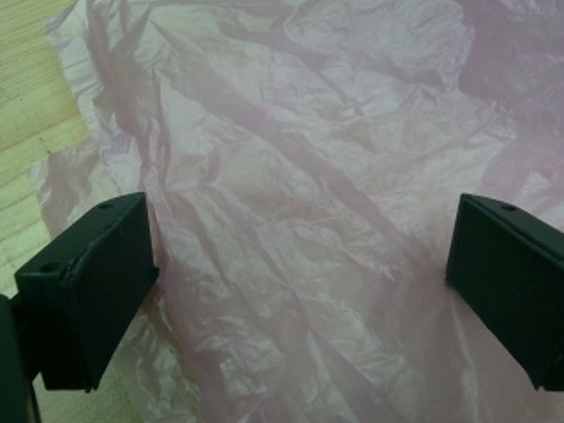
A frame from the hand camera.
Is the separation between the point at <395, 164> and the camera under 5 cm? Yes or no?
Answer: no
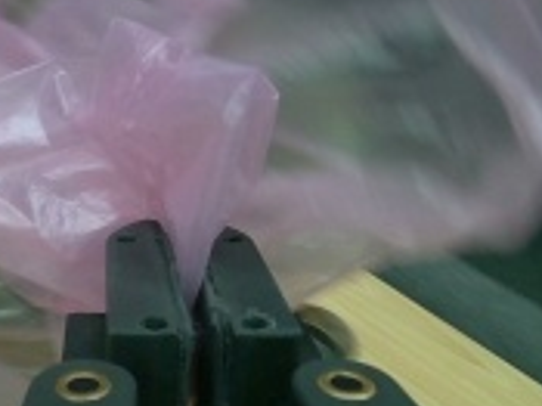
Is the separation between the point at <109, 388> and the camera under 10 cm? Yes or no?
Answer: yes
